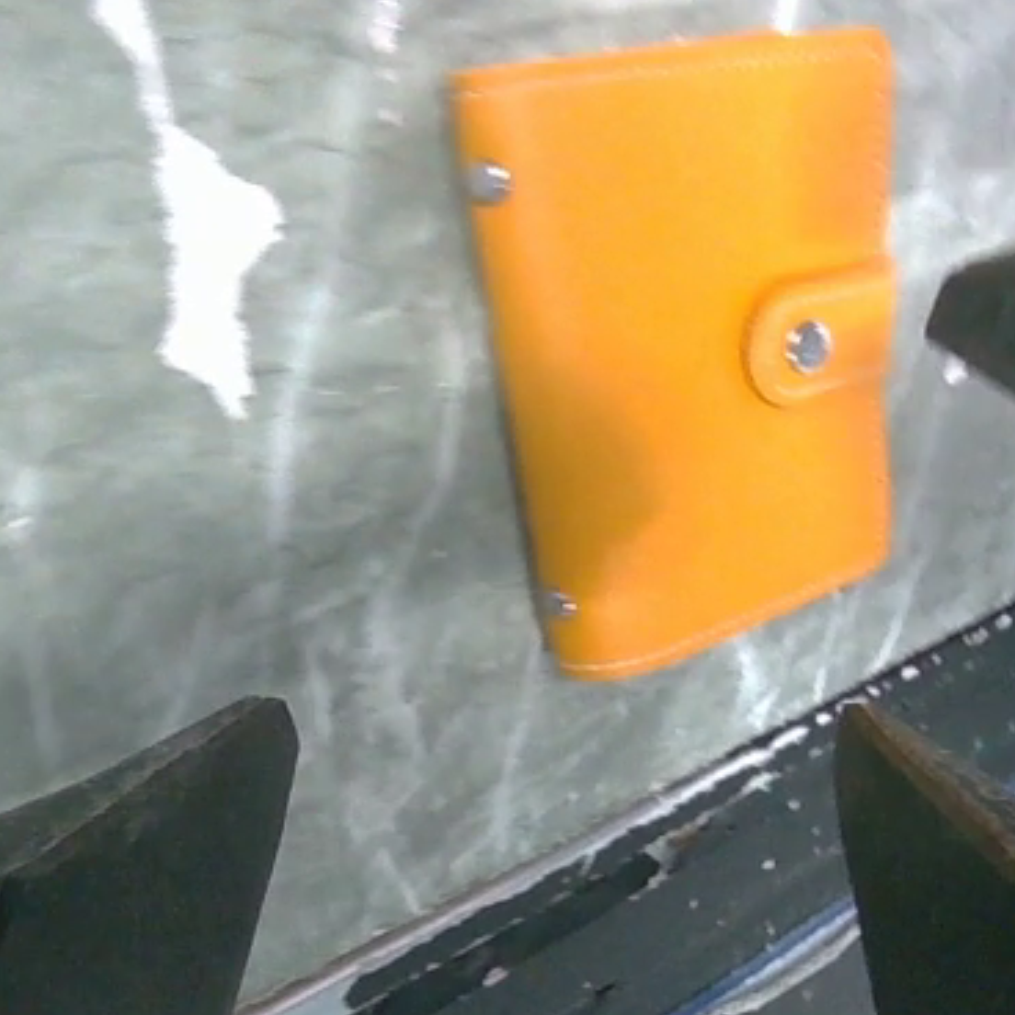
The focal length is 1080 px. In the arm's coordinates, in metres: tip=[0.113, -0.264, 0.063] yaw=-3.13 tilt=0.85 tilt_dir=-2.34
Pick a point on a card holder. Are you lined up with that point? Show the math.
Card holder: at (679, 199)
Going straight down, the gripper lands at: (415, 631)
Error right in the image ≈ 0.040 m
Error up in the image ≈ 0.072 m
Image right, in the arm's axes = (cos(yaw), sin(yaw)) = (cos(-3.13), sin(-3.13)) = (-1.000, -0.012)
Image up, in the arm's axes = (-sin(yaw), cos(yaw)) = (0.012, -1.000)
Move = error right · image right + error up · image up = 0.040 · (-1.000, -0.012) + 0.072 · (0.012, -1.000) = (-0.039, -0.072) m
Goal = tip + move = (0.113, -0.264) + (-0.039, -0.072) = (0.074, -0.336) m
Distance to move = √((-0.039)² + (-0.072)²) = 0.082 m
Lined up (within 0.02 m)? 0.082 ≥ 0.02, so no
